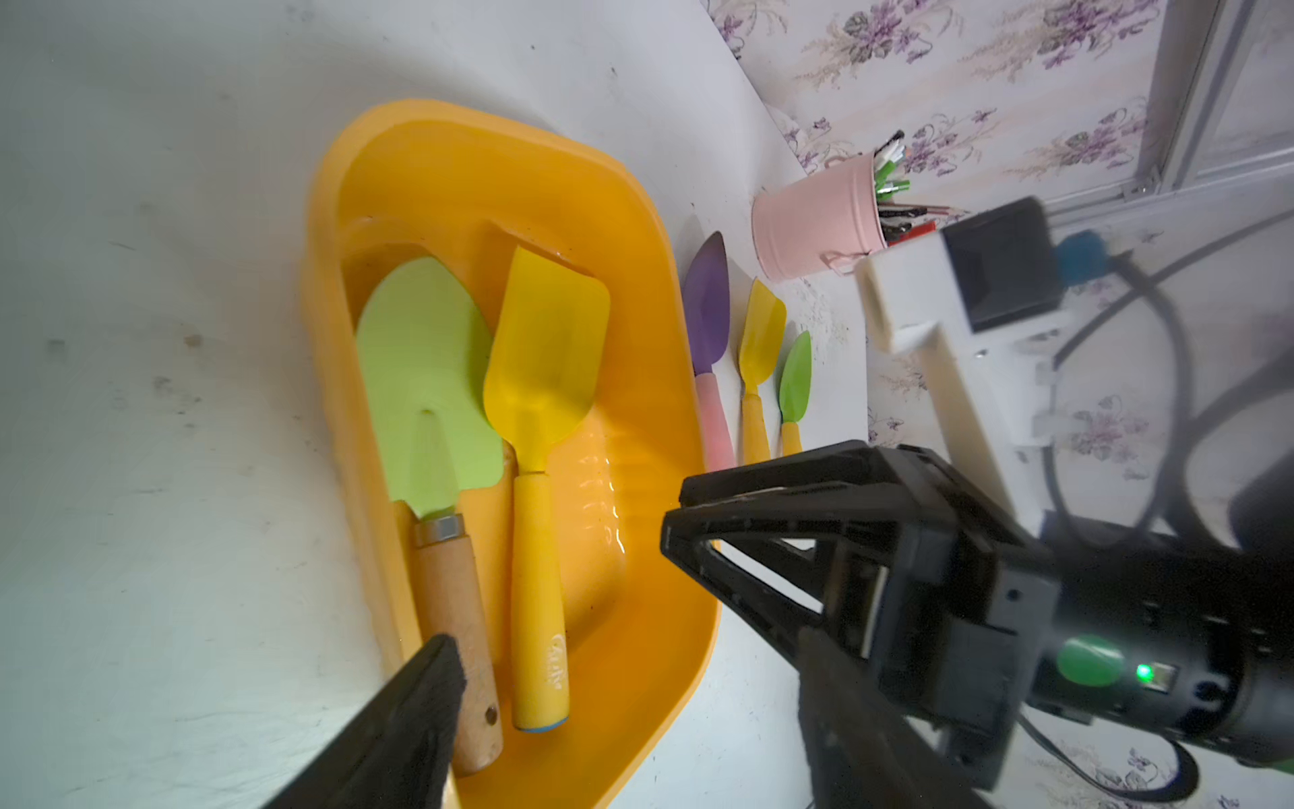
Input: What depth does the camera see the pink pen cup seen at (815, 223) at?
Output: 43.3 centimeters.
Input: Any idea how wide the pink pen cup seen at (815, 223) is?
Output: 11.5 centimeters.
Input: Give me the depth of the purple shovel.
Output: 37.9 centimeters.
